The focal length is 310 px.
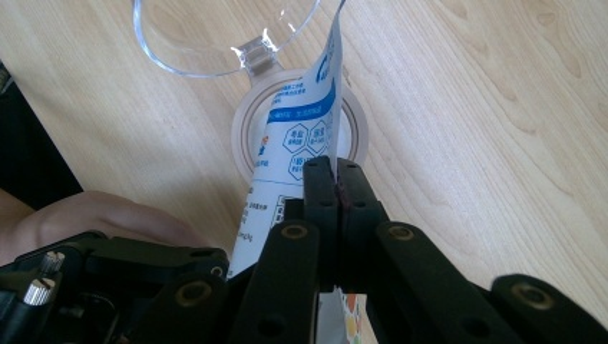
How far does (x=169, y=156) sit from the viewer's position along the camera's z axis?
270mm

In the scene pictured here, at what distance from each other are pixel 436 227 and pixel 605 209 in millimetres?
150

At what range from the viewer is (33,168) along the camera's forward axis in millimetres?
281

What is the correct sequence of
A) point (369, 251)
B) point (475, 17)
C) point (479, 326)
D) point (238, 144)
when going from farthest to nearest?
point (475, 17) → point (238, 144) → point (369, 251) → point (479, 326)

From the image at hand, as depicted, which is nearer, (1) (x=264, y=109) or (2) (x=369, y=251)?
(2) (x=369, y=251)

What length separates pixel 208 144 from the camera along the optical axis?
0.270m

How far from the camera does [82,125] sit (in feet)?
0.884

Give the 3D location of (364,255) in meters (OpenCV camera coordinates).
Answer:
(0.016, 0.022, 0.082)

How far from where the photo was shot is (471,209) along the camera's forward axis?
0.895 feet

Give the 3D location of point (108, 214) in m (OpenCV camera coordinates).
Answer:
(-0.114, 0.025, 0.181)

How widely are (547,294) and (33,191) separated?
1.203 ft

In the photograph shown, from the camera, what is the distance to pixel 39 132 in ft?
0.910

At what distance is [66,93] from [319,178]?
0.915ft

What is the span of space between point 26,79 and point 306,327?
0.342 meters

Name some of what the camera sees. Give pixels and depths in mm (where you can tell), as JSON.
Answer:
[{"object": "cup", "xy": [215, 43], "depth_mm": 267}, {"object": "pouch", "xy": [298, 135]}, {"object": "round white lid", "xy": [251, 129], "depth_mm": 180}]

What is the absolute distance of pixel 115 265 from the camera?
124mm

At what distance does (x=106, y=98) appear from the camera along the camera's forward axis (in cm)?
26.9

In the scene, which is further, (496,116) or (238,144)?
(496,116)
